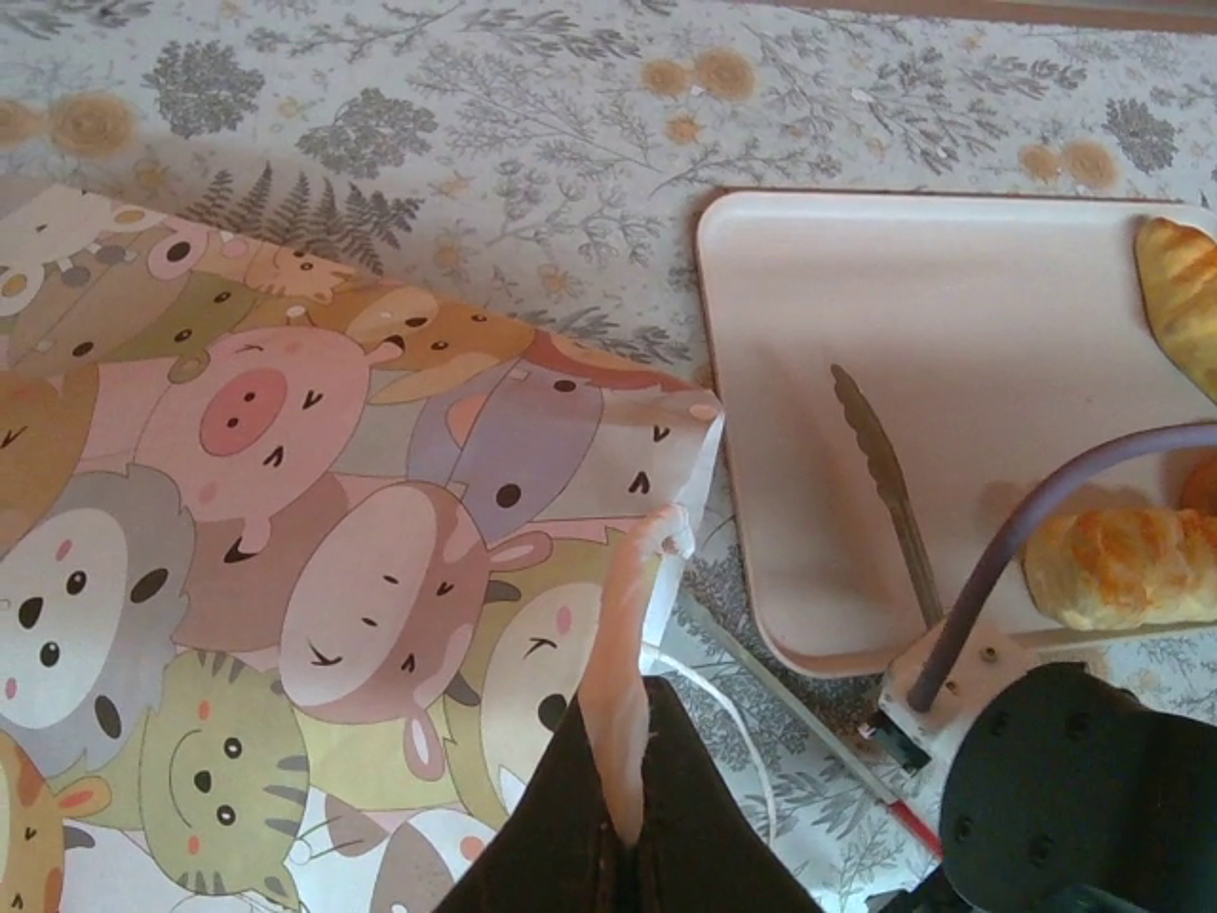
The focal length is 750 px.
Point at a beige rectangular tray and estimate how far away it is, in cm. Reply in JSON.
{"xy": [982, 314], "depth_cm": 44.4}
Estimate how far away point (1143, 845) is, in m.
0.13
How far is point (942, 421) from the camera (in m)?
0.42
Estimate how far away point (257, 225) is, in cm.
37.9
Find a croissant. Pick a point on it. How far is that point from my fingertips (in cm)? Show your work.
Where the fingertips would meet: pixel (622, 710), depth ≈ 9.6 cm
Croissant: pixel (1105, 569), depth ≈ 35.8 cm
Forward = object depth − fingertip depth = 35.8 − 9.6 = 26.2 cm
Right of the fingertips ≈ 24.0 cm
Down from the fingertips ≈ 2.3 cm
Total distance = √(forward² + right² + down²) = √(26.2² + 24.0² + 2.3²) = 35.6 cm
